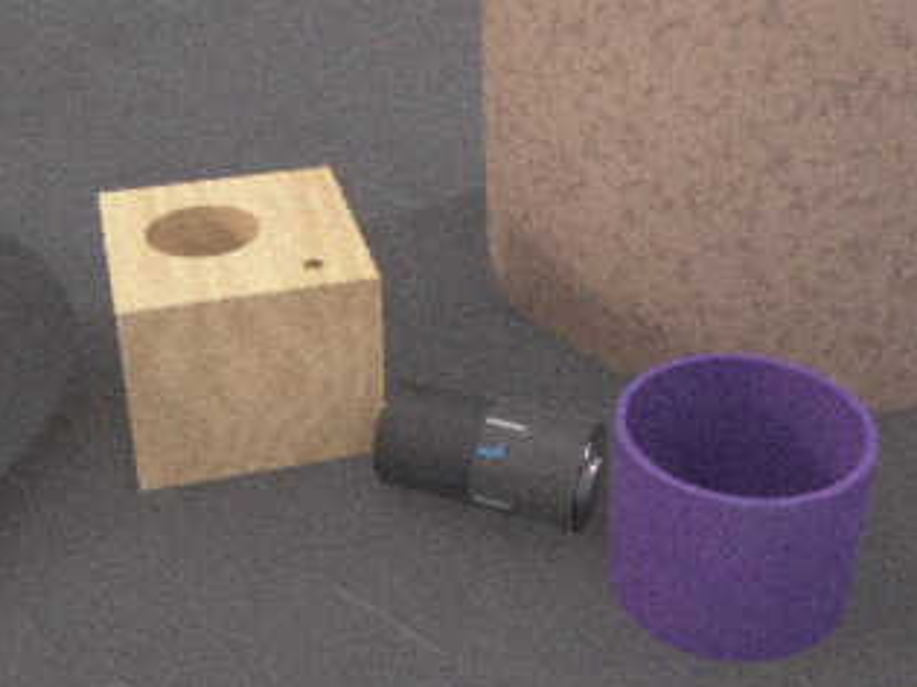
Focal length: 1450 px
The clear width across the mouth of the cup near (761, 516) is 0.050 metres.
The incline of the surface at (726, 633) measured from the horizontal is 88°.
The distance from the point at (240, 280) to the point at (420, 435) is 0.055 metres.
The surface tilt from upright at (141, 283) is 90°.
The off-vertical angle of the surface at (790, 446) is 1°.
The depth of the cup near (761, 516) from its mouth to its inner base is 0.038 metres.
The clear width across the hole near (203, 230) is 0.028 metres.
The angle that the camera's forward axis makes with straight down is 58°.
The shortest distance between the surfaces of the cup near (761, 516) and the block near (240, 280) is 0.064 metres.
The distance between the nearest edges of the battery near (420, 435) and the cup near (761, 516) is 0.006 metres.
